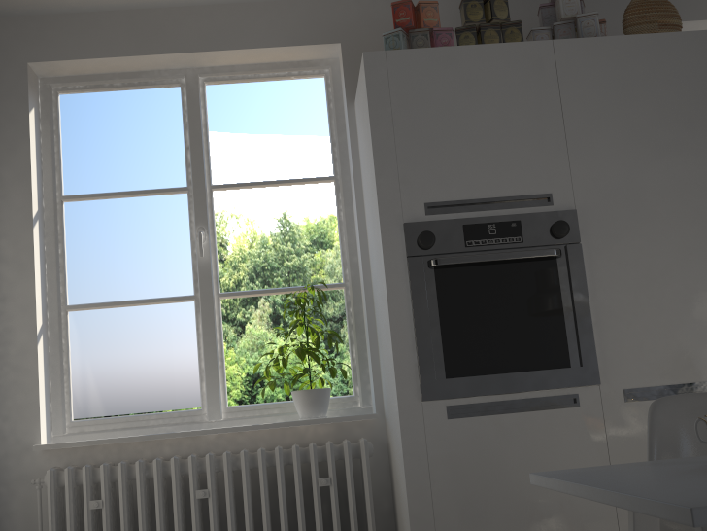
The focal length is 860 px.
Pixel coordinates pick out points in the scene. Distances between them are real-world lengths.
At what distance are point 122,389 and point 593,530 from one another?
1897mm

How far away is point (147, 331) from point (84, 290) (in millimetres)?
310

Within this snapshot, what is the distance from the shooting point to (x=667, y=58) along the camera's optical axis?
314 centimetres

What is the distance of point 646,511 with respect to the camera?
4.13ft

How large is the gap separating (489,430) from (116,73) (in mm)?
2181

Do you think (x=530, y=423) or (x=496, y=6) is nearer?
(x=530, y=423)

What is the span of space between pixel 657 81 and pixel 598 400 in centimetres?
117

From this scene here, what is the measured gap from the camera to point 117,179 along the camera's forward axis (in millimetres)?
3655

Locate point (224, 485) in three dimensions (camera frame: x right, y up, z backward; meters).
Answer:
(-0.49, -0.84, -3.27)

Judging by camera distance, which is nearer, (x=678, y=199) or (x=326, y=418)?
(x=678, y=199)

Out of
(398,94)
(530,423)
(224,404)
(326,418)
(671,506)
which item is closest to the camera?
(671,506)

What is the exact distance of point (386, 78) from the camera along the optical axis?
3060mm

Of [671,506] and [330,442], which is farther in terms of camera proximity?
[330,442]

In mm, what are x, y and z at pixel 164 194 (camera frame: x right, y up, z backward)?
(-800, 298, -3654)

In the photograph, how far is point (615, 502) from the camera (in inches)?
54.5

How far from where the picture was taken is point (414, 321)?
2.89 meters

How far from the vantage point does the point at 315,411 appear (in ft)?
10.8

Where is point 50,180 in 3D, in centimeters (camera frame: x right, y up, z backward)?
(-126, 35, -360)

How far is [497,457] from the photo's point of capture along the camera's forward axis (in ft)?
9.32

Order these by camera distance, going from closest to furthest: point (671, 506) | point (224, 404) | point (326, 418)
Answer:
point (671, 506), point (326, 418), point (224, 404)

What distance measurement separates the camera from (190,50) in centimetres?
358

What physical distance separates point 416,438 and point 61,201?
71.9 inches

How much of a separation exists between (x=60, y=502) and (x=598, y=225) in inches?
86.2
